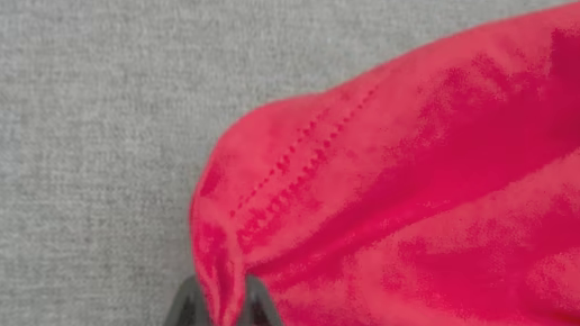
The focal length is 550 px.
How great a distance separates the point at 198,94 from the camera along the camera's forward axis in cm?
14.2

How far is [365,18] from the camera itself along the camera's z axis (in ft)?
0.561

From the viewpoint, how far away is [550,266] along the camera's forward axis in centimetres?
13.4

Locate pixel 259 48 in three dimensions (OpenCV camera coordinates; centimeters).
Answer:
(-0.9, -3.0, 15.5)

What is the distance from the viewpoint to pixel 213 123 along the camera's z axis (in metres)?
0.138

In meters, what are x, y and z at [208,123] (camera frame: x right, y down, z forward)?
(-0.020, -0.010, 0.138)

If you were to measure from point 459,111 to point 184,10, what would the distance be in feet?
0.253

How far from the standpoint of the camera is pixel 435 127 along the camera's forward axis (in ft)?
0.441

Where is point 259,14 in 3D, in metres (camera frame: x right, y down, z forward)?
(-0.009, -0.041, 0.162)

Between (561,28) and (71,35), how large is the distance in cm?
12.0

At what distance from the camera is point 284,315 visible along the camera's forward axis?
0.117m

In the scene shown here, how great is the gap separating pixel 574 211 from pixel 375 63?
0.064m

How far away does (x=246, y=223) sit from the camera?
12.0 cm

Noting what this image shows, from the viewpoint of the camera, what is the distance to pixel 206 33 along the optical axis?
153mm

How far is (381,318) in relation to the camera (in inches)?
4.65

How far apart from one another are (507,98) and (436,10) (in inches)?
1.95
